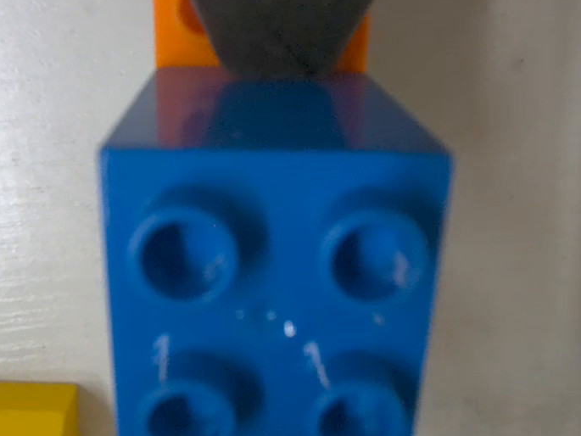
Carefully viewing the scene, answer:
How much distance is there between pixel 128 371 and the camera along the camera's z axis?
58 millimetres

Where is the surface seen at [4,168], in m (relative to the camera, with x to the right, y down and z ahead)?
(-0.076, -0.012, 0.144)

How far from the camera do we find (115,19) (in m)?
0.136

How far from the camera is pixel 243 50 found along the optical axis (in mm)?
72

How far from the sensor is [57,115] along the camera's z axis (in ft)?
0.466

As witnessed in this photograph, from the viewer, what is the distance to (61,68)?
13.8 centimetres

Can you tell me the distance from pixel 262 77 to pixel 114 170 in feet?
0.094

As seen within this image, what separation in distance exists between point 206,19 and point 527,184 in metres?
0.126

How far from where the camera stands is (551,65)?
15.7 centimetres

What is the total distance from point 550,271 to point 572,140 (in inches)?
1.46

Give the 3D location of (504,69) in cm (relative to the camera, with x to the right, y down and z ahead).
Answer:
(5.5, -3.7, 15.5)

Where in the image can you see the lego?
(273,289)

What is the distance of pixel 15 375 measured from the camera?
165mm

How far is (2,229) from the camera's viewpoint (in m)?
0.150

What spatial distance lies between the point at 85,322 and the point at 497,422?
0.134m
